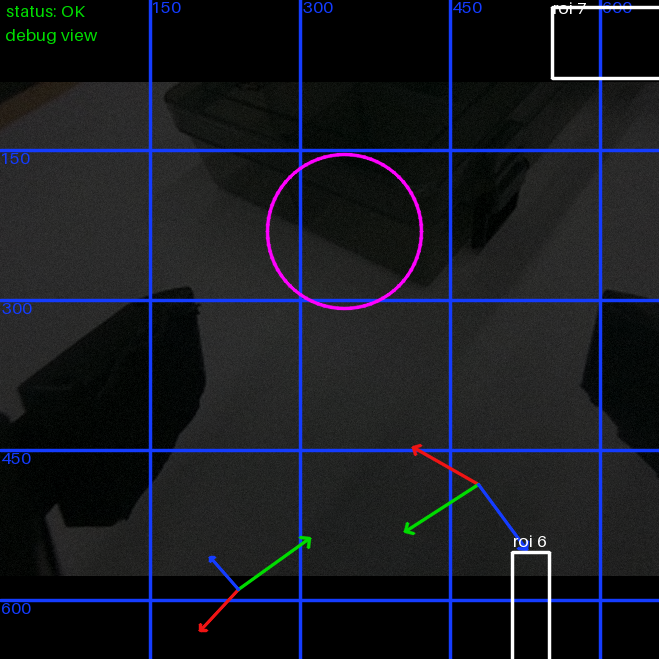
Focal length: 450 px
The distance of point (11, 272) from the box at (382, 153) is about 18.6 cm.
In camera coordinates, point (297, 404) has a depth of 15.1 cm.
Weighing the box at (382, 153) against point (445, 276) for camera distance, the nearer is the box at (382, 153).
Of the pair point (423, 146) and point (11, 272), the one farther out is point (11, 272).
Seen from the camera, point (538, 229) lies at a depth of 17.2 cm.
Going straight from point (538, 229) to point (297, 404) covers 11.6 cm.
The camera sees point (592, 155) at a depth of 19.0 cm.
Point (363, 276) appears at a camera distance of 17.6 cm.
